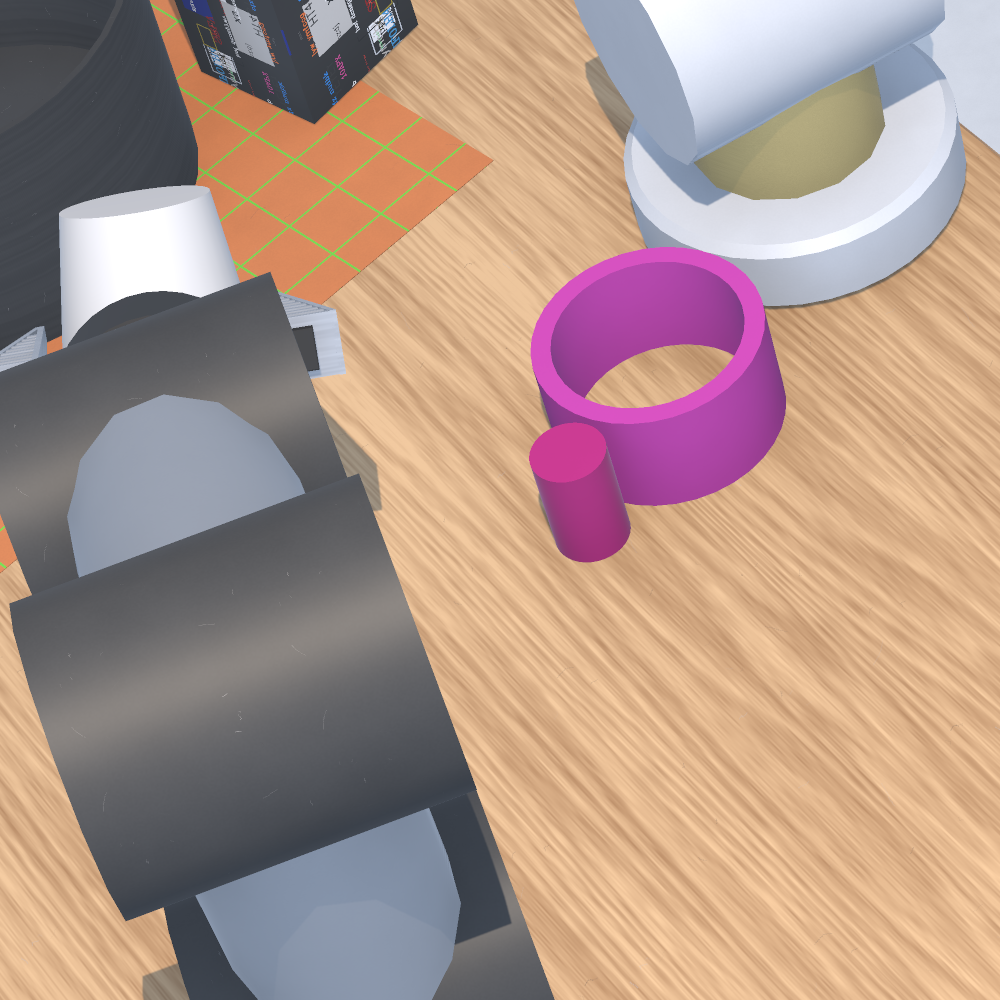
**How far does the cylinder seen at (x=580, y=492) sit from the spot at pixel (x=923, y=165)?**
around 0.20 m

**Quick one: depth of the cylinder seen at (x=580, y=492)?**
around 1.63 m

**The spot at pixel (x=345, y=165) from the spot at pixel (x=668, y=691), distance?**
around 0.33 m

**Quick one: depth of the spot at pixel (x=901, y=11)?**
around 1.65 m

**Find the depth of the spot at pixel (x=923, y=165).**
around 1.71 m

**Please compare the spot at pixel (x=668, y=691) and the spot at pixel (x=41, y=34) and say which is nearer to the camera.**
the spot at pixel (x=668, y=691)

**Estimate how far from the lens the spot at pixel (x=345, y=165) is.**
around 1.83 m

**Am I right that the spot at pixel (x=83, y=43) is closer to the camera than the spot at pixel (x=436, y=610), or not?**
no

